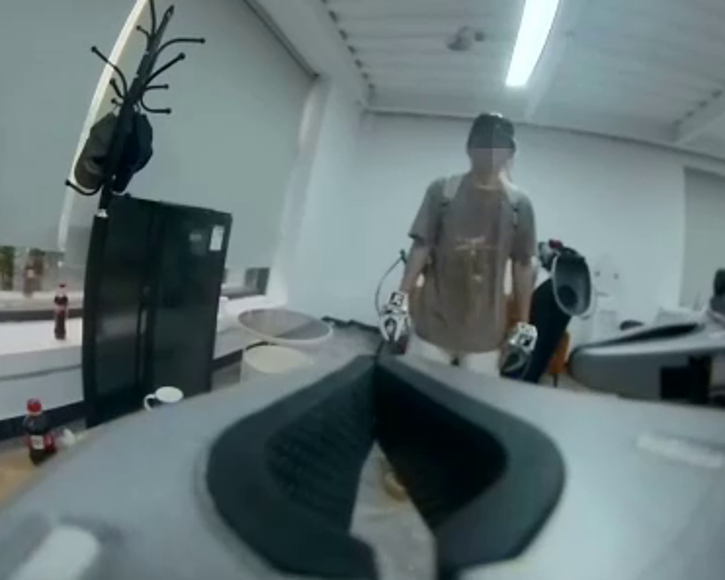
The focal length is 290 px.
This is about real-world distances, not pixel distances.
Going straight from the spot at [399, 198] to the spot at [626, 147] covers 2.6 metres.
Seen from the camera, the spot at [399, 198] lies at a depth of 3.1 metres.
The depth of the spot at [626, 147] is 2.3 metres.
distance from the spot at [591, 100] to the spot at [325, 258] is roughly 3.2 metres
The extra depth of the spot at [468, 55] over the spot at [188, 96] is 0.7 metres.
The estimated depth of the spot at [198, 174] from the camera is 1.5 metres.
